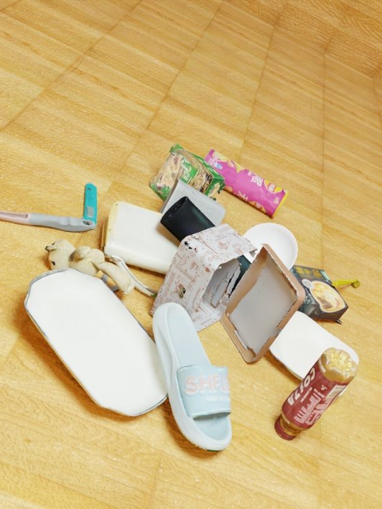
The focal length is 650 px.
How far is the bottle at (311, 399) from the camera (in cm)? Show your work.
Edges: (347, 353), (281, 437)
Actual size across the view ≈ 16.3 cm
Size in pixels = √((347 − 281)² + (437 − 353)²) = 107 px
Depth = focal length × actual size / size in pixels = 650 × 16.3 / 107 = 99.0 cm
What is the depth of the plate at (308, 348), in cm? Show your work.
Edges: (293, 314), (359, 363)
Actual size across the view ≈ 14.9 cm
Size in pixels = √((359 − 293)² + (363 − 314)²) = 82 px
Depth = focal length × actual size / size in pixels = 650 × 14.9 / 82 = 118.1 cm
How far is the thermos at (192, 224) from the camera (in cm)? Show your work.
Edges: (182, 196), (182, 298)
Actual size across the view ≈ 18.8 cm
Size in pixels = 298 − 196 = 102 px
Depth = focal length × actual size / size in pixels = 650 × 18.8 / 102 = 119.8 cm
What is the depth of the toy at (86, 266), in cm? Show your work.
Edges: (45, 249), (133, 279)
Actual size across the view ≈ 15.4 cm
Size in pixels = √((133 − 45)² + (279 − 249)²) = 93 px
Depth = focal length × actual size / size in pixels = 650 × 15.4 / 93 = 107.6 cm
